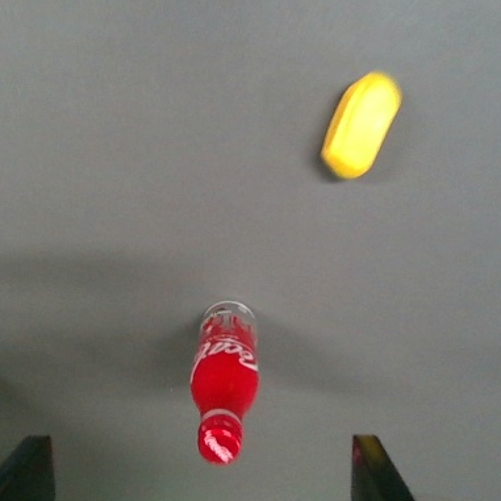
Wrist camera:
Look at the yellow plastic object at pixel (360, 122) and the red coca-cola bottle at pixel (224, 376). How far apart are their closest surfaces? about 14.2 centimeters
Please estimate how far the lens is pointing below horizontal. about 75°
